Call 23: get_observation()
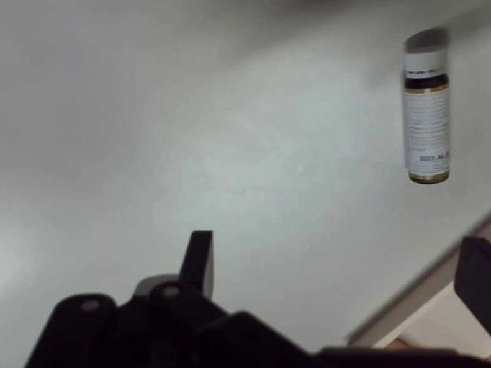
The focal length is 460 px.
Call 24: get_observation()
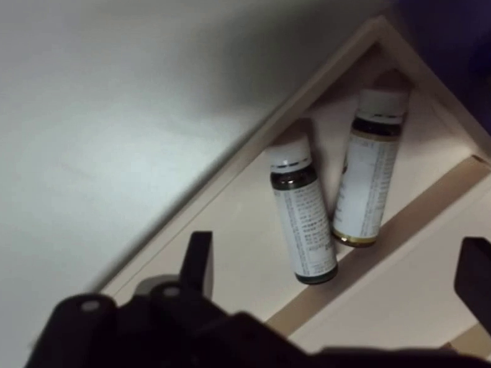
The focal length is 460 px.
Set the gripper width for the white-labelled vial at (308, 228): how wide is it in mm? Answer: 23 millimeters.
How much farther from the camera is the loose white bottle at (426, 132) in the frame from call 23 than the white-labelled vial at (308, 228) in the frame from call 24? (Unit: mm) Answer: 48 millimeters.
